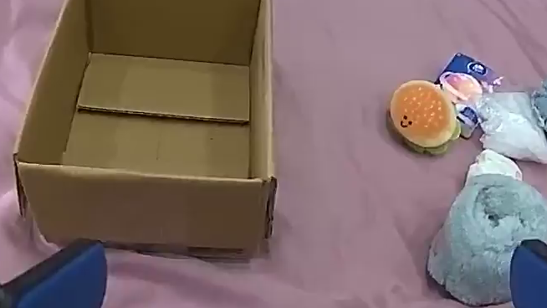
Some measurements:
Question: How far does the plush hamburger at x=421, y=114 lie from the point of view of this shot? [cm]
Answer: 50.3 centimeters.

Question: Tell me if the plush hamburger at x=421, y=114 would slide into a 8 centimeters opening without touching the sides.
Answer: Yes.

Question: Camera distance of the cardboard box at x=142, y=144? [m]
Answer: 0.474 meters.

